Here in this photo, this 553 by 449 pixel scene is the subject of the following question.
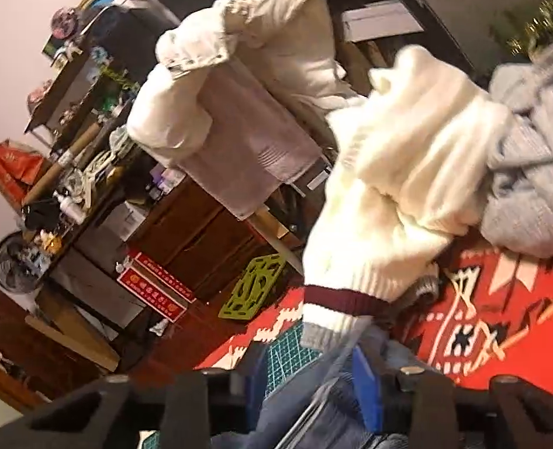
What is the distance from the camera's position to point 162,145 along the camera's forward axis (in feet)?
2.97

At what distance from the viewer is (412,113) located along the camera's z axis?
233 millimetres

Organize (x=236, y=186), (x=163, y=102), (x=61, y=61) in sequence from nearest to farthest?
(x=163, y=102)
(x=236, y=186)
(x=61, y=61)

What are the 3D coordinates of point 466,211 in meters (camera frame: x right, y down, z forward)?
(0.113, -0.008, 0.243)

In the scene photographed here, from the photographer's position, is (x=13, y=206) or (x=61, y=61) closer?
(x=61, y=61)

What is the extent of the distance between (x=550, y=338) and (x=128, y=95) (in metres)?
1.99

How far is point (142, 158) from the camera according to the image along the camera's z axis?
1.84 metres

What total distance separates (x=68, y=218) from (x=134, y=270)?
1.404ft

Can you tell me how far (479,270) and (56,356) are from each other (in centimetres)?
280.7

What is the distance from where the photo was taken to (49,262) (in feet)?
6.77

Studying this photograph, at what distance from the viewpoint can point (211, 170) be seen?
1.03 m

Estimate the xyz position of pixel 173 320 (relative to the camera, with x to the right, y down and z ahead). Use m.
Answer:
(-0.560, 0.508, 2.262)

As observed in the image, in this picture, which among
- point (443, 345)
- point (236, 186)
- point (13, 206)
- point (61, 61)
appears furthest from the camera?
point (13, 206)

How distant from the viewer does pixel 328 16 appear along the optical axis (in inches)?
34.41

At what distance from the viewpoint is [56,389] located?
7.216ft

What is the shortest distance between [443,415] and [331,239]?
0.745 ft

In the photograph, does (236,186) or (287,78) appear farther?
(236,186)

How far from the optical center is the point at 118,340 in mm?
2614

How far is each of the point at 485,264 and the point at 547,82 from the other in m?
0.13

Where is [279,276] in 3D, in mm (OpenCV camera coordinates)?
(11, 187, 1554)

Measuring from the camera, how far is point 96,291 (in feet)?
8.21

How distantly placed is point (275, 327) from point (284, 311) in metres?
0.02

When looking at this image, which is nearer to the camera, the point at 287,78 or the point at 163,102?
the point at 163,102
